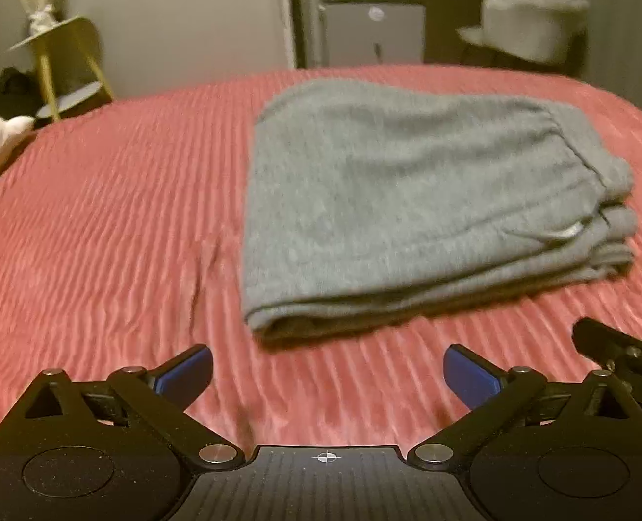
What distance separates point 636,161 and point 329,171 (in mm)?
441

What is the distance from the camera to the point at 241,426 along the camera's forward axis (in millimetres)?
181

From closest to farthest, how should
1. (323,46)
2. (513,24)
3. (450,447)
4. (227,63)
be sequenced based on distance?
(450,447) → (513,24) → (323,46) → (227,63)

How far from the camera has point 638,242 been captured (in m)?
0.256

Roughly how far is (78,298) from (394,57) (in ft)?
4.836

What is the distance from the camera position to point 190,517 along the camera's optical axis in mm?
44

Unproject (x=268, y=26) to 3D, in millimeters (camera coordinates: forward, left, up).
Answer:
(1588, 275, 1201)

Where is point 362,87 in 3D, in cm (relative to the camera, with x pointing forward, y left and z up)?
(32.9, -4.0, 17.0)

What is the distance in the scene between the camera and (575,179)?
0.230 metres

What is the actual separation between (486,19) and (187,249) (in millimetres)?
1453

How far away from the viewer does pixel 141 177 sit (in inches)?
14.25

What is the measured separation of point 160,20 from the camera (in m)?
1.491

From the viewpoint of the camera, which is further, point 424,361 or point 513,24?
point 513,24

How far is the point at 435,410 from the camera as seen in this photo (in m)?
0.182

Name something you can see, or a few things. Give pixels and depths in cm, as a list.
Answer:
- pink ribbed bedspread (103, 229): 30.5 cm

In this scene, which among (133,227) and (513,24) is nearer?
(133,227)

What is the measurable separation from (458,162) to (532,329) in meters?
0.147

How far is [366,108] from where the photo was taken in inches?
11.89
